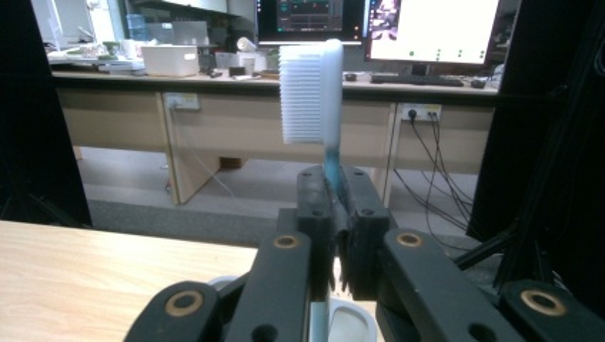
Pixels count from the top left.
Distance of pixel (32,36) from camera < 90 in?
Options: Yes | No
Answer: Yes
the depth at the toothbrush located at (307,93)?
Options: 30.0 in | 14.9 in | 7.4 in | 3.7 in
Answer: 3.7 in
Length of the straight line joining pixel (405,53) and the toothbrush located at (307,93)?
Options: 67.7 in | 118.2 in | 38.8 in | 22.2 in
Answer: 67.7 in
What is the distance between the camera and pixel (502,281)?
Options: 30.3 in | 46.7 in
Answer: 46.7 in
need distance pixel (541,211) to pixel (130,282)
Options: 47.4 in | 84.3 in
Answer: 47.4 in
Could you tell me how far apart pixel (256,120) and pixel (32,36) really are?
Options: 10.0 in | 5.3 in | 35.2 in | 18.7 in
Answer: 35.2 in
